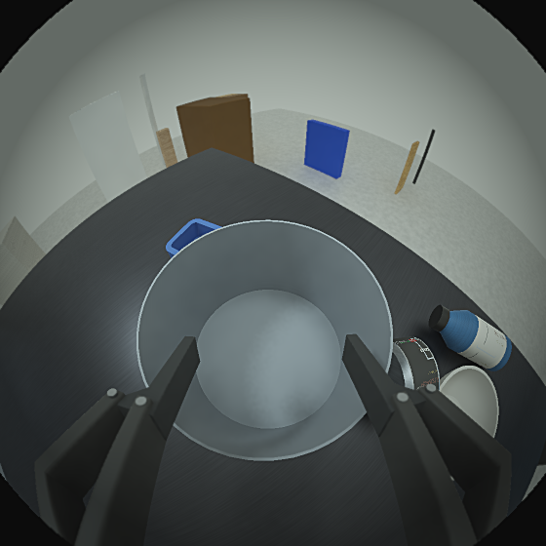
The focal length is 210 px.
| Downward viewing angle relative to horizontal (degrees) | 55 |
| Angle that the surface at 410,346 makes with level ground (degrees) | 40 |
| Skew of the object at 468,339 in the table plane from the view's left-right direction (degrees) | 32 |
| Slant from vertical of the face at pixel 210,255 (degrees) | 0 |
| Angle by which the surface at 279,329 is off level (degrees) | 0 |
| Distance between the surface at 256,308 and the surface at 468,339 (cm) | 25.4 |
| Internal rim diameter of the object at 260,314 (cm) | 15.7 |
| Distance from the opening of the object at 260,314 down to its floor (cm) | 10.0 |
